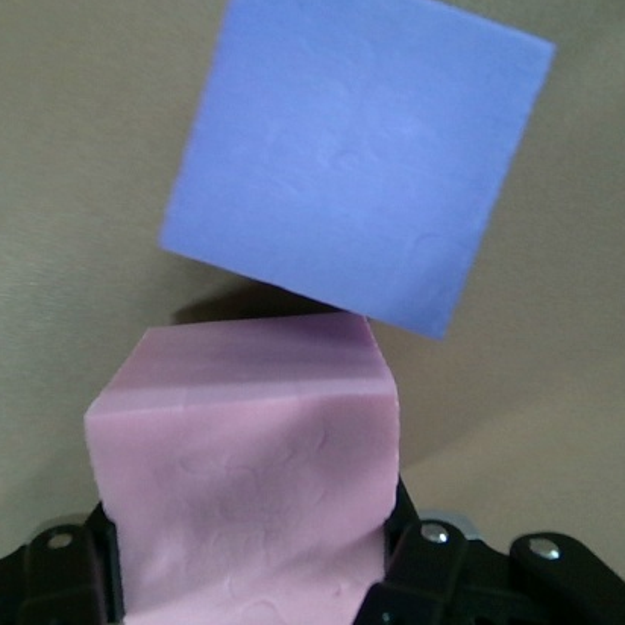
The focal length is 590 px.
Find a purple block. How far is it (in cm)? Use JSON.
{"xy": [366, 105], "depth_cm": 10.4}
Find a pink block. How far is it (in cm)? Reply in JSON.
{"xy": [241, 436], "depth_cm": 11.0}
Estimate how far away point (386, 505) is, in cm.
11.7
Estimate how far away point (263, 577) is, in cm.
11.7
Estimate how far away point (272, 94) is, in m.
0.103
